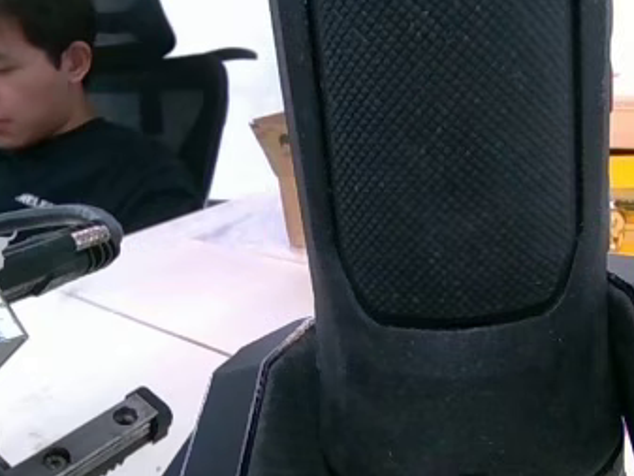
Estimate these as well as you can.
Input: depth from camera for the seated person at (8,78)
A rough figure will do.
Output: ~975 mm
Input: Which one's nearer, the point at (420,100) or the point at (93,444)?
Output: The point at (420,100)
Input: Tell me the distance between the seated person at (8,78) and the point at (420,100). A rough figure will do.
Output: ~1009 mm
Input: Estimate the camera's range to the point at (345,245). A rough figure will do.
Output: ~73 mm
Input: If I'm looking through this camera, how far away is the point at (324,337)? A rough figure will do.
Output: ~80 mm
Input: In three-dimensional space, how far apart are the point at (384,437) and the point at (93,444)? A rough figure will do.
Output: ~108 mm
Input: The point at (348,202) is how far from the camera? A rough figure will do.
Output: ~71 mm
Input: What distance separates the point at (324,337) from the point at (589,47)? A rough figure will do.
Output: ~40 mm
